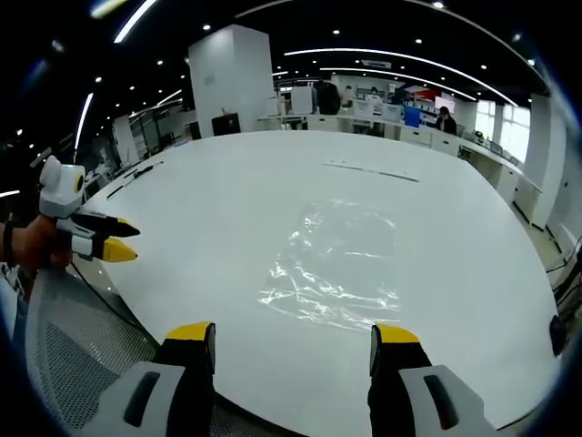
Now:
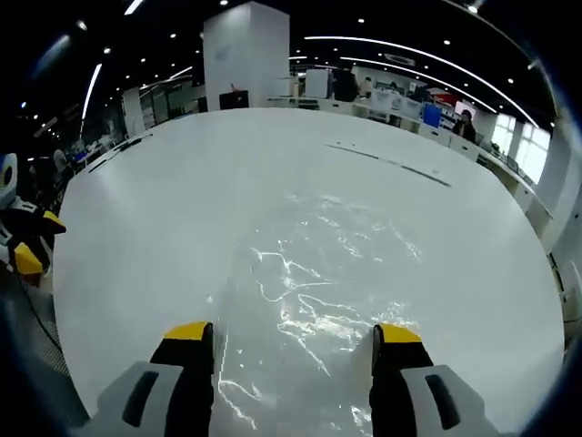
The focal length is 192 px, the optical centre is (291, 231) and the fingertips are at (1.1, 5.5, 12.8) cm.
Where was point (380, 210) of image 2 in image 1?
[365, 217]
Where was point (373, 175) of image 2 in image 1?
[357, 185]
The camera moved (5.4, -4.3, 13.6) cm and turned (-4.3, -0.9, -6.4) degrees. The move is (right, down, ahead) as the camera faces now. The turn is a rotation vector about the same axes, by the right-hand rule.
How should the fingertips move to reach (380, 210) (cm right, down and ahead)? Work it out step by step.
Same point in image 1: (365, 217)
Lens distortion: too large to triangulate
Estimated depth ≈ 22.8 cm
Right of the camera ≈ 11.5 cm
Down from the camera ≈ -2.7 cm
Offset = (right, down, depth) - fingertips = (11.5, -2.7, 22.8) - (1.1, 5.5, 12.8) = (10.4, -8.2, 10.0) cm
Between the fingers? no
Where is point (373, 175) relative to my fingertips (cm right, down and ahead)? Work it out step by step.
Same point in image 1: (357, 185)
Lens distortion: small
Corrected for the turn = (357, 185) rotated by (4.3, 0.9, 6.4) degrees = (367, 177)
Disparity in x = 367 - 373 = -6 px, too small to triangulate
Estimated depth ≈ 30.3 cm
Right of the camera ≈ 14.2 cm
Down from the camera ≈ -9.9 cm
Offset = (right, down, depth) - fingertips = (14.2, -9.9, 30.3) - (1.1, 5.5, 12.8) = (13.1, -15.4, 17.5) cm
Between the fingers? no
